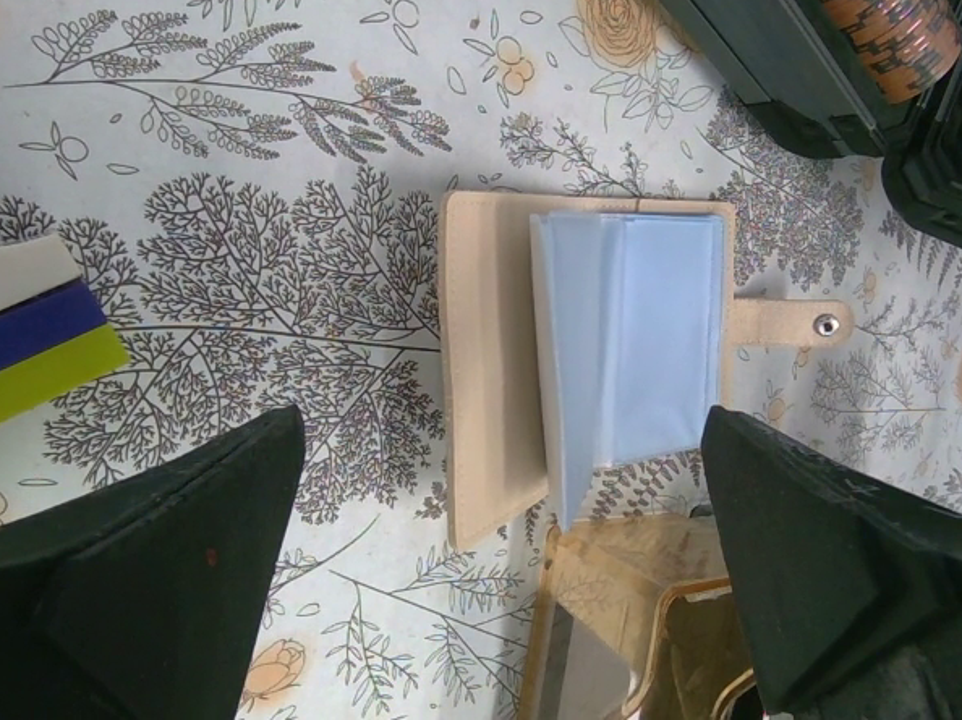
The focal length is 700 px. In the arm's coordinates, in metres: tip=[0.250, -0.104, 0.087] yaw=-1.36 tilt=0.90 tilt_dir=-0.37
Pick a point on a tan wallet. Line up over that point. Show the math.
Tan wallet: pixel (496, 444)
Where the gripper would land: (362, 367)
Offset right in the picture ~ 0.036 m
Offset up in the picture ~ -0.026 m
Picture right, in the arm's axes = (cos(yaw), sin(yaw)) = (cos(-1.36), sin(-1.36)) = (0.209, -0.978)
Picture up, in the arm's axes = (-sin(yaw), cos(yaw)) = (0.978, 0.209)
Move = offset right * picture right + offset up * picture up = 0.036 * (0.209, -0.978) + (-0.026) * (0.978, 0.209) = (-0.018, -0.041) m
Target = tip + move = (0.250, -0.104) + (-0.018, -0.041) = (0.232, -0.145) m
Length of the move = sqrt((-0.018)**2 + (-0.041)**2) = 0.045 m
Lined up before moving (within 0.02 m)? 0.045 >= 0.02, so no
